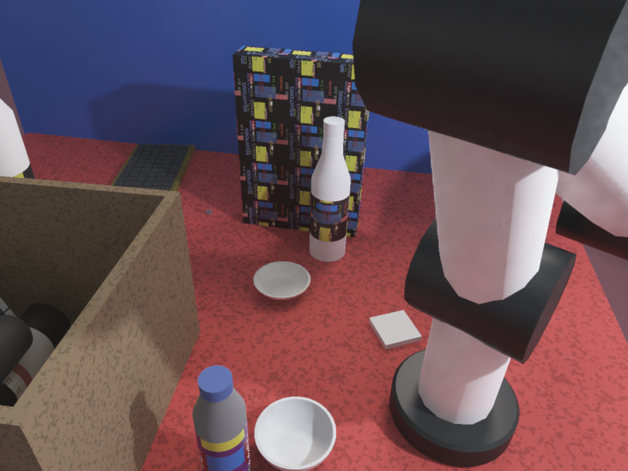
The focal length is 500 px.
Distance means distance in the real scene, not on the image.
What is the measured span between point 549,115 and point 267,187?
0.66 metres

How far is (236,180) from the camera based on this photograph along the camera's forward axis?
103.8 cm

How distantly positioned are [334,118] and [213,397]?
438 mm

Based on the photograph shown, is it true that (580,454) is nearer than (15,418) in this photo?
No

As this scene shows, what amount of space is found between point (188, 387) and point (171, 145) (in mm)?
665

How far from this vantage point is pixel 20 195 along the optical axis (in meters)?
0.58

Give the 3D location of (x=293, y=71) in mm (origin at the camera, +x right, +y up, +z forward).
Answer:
(-29, 240, 737)

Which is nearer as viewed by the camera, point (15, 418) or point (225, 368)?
point (15, 418)

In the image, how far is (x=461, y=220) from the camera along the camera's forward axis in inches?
13.70

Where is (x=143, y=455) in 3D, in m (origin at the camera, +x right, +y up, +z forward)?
(-0.179, -0.230, 0.527)

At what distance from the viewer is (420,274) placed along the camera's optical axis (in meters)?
0.46

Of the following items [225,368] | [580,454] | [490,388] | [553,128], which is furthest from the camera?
[580,454]

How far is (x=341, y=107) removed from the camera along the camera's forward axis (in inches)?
29.71

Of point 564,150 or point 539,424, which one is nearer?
point 564,150

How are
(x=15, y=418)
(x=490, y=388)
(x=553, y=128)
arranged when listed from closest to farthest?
(x=553, y=128) < (x=15, y=418) < (x=490, y=388)

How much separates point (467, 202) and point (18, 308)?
633mm

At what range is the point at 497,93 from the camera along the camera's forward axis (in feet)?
0.75

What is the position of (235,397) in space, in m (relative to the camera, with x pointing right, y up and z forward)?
(-0.071, -0.147, 0.458)

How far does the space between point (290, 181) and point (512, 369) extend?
0.44 m

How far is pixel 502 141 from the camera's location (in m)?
0.25

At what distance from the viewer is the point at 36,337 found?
0.60 m

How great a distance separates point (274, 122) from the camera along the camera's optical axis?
2.582 feet

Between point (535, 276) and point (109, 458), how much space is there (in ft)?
1.32
